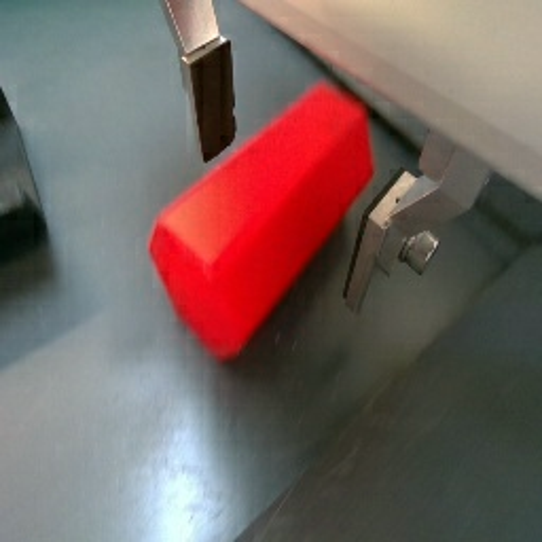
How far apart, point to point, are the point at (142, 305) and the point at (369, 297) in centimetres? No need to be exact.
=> about 11 cm
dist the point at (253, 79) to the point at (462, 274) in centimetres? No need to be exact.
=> about 18 cm
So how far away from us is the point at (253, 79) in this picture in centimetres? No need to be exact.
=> about 25 cm
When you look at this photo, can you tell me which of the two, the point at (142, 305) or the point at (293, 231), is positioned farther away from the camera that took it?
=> the point at (142, 305)
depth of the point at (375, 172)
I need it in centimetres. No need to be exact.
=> about 20 cm
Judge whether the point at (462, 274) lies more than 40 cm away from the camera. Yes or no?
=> no
